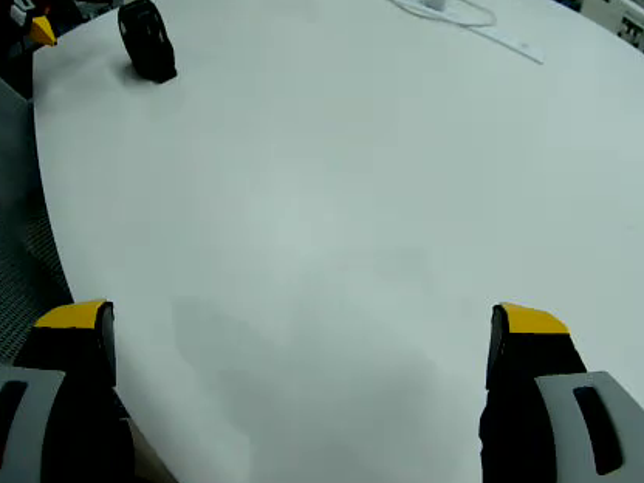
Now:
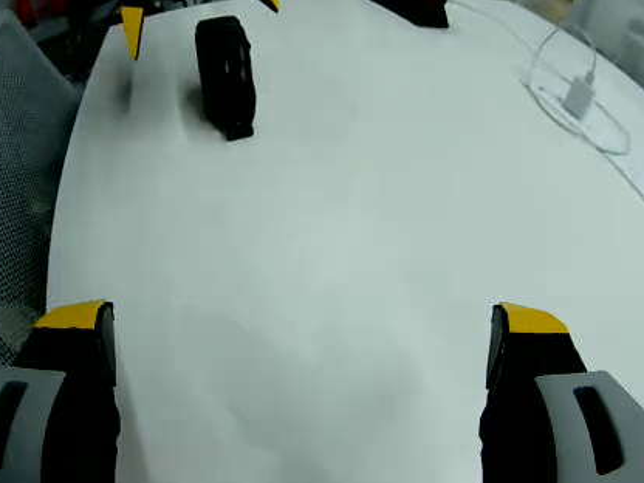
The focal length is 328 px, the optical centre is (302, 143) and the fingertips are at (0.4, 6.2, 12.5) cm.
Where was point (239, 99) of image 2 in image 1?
[161, 59]
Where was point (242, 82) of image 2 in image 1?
[161, 43]
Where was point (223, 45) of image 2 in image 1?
[142, 16]
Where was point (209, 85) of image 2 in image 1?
[136, 50]
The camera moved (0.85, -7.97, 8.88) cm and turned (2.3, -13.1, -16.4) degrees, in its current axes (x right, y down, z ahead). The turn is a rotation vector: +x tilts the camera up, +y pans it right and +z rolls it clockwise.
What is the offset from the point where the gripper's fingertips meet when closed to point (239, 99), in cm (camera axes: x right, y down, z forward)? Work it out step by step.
In image 1: (161, 59)
Lens distortion: too large to triangulate
Depth ≈ 27.4 cm
Right of the camera = (x − centre x) × depth ÷ focal length = (239 − 302) × 27.4 ÷ 328 = -5.3 cm
Down from the camera = (y − centre y) × depth ÷ focal length = (99 − 143) × 27.4 ÷ 328 = -3.7 cm
Offset = (right, down, depth) − fingertips = (-5.3, -3.7, 27.4) − (0.4, 6.2, 12.5) = (-5.7, -9.9, 14.9) cm
Between the fingers? no
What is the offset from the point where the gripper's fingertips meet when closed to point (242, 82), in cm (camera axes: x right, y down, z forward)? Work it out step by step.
In image 1: (161, 43)
Lens distortion: too large to triangulate
Depth ≈ 27.2 cm
Right of the camera ≈ -5.1 cm
Down from the camera ≈ -5.2 cm
Offset = (right, down, depth) − fingertips = (-5.1, -5.2, 27.2) − (0.4, 6.2, 12.5) = (-5.5, -11.4, 14.7) cm
Between the fingers? no
